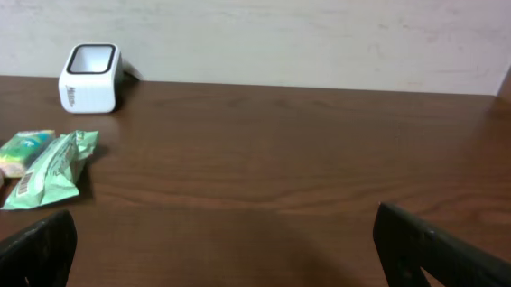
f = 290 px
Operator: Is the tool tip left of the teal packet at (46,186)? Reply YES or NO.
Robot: NO
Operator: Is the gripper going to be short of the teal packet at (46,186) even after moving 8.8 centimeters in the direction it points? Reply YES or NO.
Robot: YES
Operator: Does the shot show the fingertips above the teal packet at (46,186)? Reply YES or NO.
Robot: NO
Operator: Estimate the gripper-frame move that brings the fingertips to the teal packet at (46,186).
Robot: 17.9 centimeters left, 10.7 centimeters down, 17.3 centimeters forward
